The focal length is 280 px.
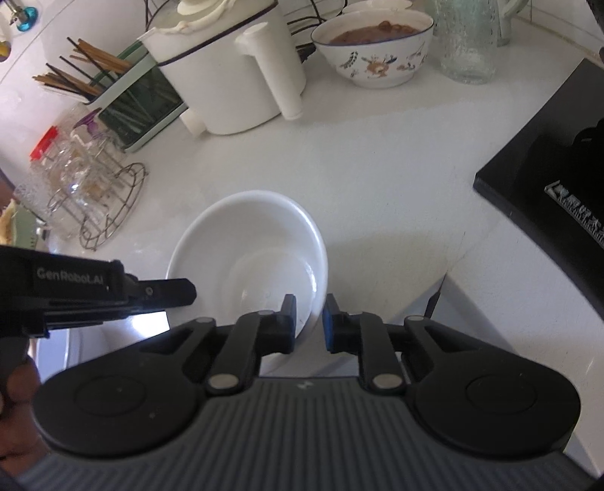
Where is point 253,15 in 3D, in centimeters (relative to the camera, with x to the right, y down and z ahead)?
(-5.6, -22.8, 22.7)

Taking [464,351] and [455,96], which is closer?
[464,351]

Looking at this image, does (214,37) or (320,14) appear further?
(320,14)

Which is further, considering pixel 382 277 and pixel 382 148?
pixel 382 148

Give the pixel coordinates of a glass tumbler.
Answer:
[466, 42]

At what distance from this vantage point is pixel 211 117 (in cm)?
32.0

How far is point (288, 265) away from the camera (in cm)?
17.4

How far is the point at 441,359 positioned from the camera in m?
0.060

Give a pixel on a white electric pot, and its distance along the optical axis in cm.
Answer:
[230, 72], 26.2 cm

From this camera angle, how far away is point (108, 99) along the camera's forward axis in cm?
34.9

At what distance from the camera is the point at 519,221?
0.168m

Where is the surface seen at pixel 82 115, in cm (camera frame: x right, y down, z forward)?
(-41.2, -21.3, 35.5)

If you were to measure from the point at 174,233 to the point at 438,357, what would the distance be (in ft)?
0.936

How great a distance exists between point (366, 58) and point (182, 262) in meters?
0.258

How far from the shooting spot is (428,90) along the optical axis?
0.918 ft

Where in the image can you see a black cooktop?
[547, 159]

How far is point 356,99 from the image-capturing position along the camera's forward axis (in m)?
0.305

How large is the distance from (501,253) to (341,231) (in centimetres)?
12.6

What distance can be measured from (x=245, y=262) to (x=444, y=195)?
0.533ft

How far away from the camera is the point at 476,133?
0.742 ft
